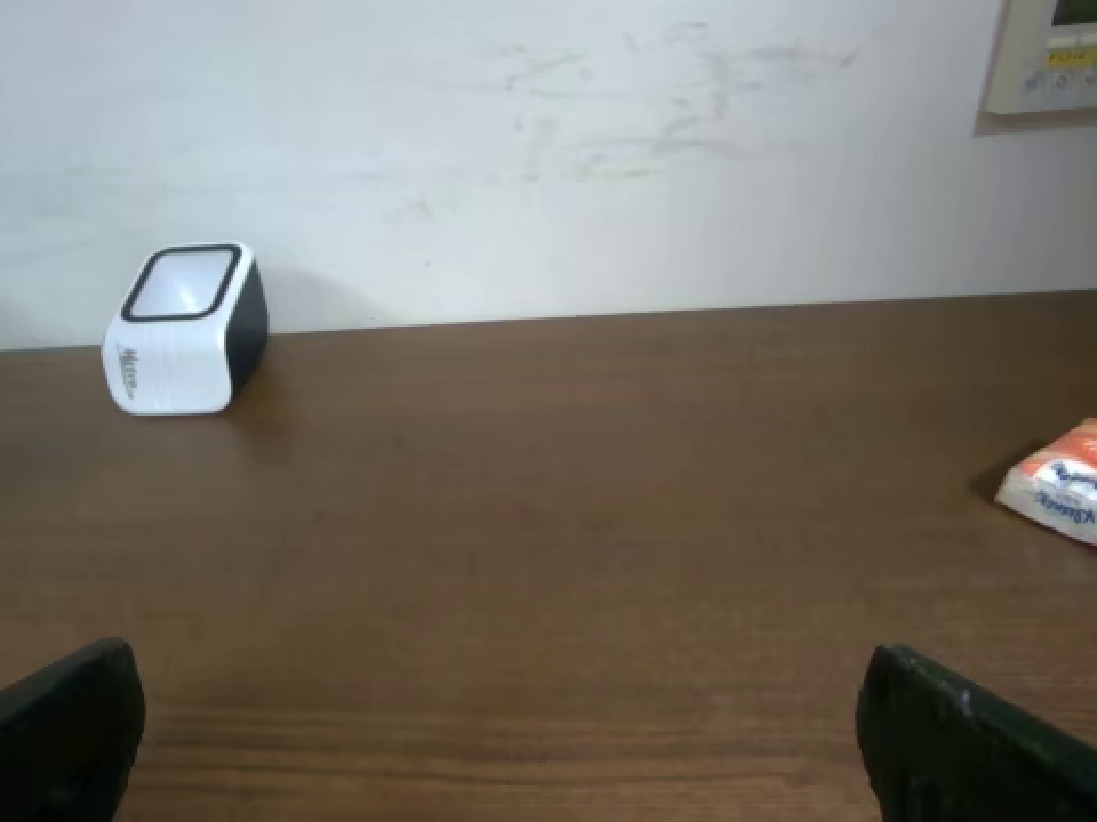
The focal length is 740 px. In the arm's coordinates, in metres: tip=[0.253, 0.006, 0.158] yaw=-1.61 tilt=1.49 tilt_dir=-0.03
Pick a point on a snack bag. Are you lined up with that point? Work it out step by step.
Snack bag: pixel (1089, 487)
Where the gripper would land if lowered straight down: below the image
Offset right in the image ≈ 0.262 m
Offset up in the image ≈ 0.215 m
Image right, in the arm's axes = (cos(yaw), sin(yaw)) = (cos(-1.61), sin(-1.61)) = (-0.039, -0.999)
Image up, in the arm's axes = (-sin(yaw), cos(yaw)) = (0.999, -0.039)
Move = offset right · image right + offset up · image up = 0.262 · (-0.039, -0.999) + 0.215 · (0.999, -0.039) = (0.205, -0.270) m
Target = tip + move = (0.253, 0.006) + (0.205, -0.270) = (0.458, -0.264) m
Distance to move = √(0.205² + (-0.270)²) = 0.339 m
Lined up (within 0.02 m)? 0.339 ≥ 0.02, so no
